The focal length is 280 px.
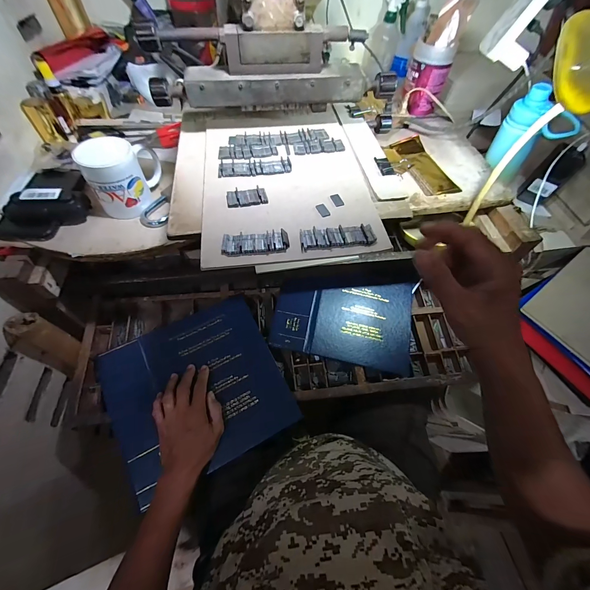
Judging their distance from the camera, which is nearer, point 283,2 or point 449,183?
point 283,2

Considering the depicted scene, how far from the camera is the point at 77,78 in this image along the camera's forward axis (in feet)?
1.805

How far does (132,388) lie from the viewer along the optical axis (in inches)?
20.07

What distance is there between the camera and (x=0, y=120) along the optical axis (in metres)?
0.459

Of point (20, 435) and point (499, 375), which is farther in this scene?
point (20, 435)

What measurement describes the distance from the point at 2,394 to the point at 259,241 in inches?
19.60

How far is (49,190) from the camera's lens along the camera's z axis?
0.432 meters

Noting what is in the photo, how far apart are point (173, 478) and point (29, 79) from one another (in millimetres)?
759

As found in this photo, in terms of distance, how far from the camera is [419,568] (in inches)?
11.10

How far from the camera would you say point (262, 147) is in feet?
1.288

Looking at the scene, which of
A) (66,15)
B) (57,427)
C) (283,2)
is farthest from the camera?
(66,15)

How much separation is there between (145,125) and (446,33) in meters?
0.673

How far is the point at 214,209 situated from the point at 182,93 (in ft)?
0.616

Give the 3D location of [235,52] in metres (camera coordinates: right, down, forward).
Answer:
(-0.075, -0.307, 0.350)

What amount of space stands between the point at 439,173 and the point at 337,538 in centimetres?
65.0

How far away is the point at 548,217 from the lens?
0.680 m

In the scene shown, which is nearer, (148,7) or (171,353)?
(171,353)

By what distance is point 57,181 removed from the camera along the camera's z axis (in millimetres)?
493

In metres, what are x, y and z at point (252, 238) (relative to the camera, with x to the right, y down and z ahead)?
(-0.046, -0.061, 0.300)

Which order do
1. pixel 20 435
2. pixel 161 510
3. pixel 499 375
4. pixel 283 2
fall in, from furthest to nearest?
1. pixel 20 435
2. pixel 161 510
3. pixel 283 2
4. pixel 499 375

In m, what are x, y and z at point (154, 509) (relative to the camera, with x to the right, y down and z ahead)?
(-0.197, 0.301, 0.390)

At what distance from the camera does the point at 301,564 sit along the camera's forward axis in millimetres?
292

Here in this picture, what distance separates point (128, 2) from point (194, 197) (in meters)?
0.673
